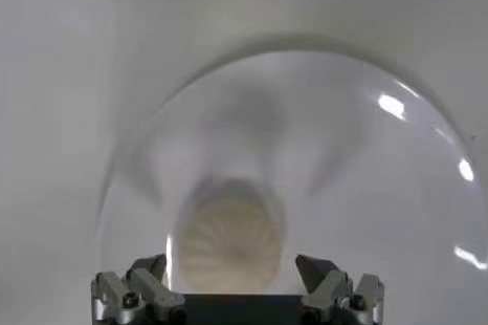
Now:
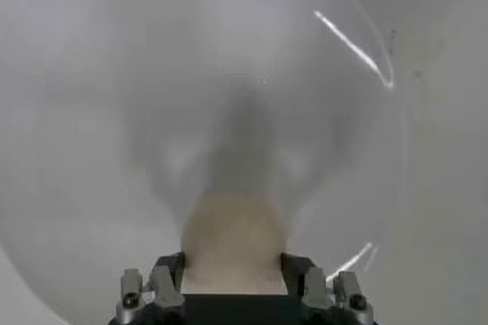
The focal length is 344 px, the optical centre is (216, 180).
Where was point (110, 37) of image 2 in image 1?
[215, 157]
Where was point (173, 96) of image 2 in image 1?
[271, 209]
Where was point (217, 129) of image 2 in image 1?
[310, 238]
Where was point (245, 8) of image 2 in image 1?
[339, 126]
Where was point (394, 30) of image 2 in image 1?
[476, 139]
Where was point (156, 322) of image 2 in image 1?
on the gripper
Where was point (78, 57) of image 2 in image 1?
[186, 176]
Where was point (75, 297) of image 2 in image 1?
out of view
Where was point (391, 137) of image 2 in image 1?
[471, 240]
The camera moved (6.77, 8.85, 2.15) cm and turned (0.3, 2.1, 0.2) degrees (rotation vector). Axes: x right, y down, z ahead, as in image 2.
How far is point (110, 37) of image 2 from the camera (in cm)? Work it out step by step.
In image 1: (215, 157)
Lens distortion: small
Without the rotation = (215, 157) rotated by (-0.3, -2.1, -0.2) degrees = (202, 159)
Disparity in y = 159 - 37 = 122 px
Pixels from centre = 159 - 180 = -21 px
Depth = (focal length * move down - pixels from centre * move ahead) / disparity = (344 * 8.85 - (-21) * 2.15) / 122 = (3044.4 - (-45.15)) / 122 = 3089.55 / 122 = 25.3 cm
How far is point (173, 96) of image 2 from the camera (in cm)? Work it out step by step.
In image 1: (271, 209)
Lens distortion: small
Without the rotation = (271, 209) rotated by (-0.3, -2.1, -0.2) degrees = (258, 210)
Disparity in y = 210 - 96 = 114 px
Pixels from centre = 210 - 180 = 30 px
Depth = (focal length * move down - pixels from centre * move ahead) / disparity = (344 * 8.85 - 30 * 2.15) / 114 = (3044.4 - 64.5) / 114 = 2979.9 / 114 = 26.1 cm
